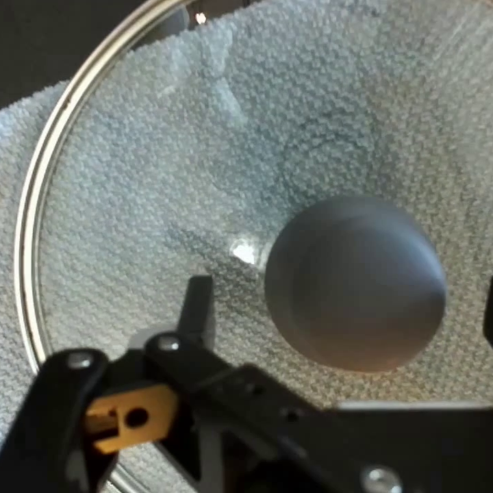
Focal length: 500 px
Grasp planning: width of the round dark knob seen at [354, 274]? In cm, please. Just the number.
6.0
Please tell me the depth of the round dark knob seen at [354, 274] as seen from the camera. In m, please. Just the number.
0.160
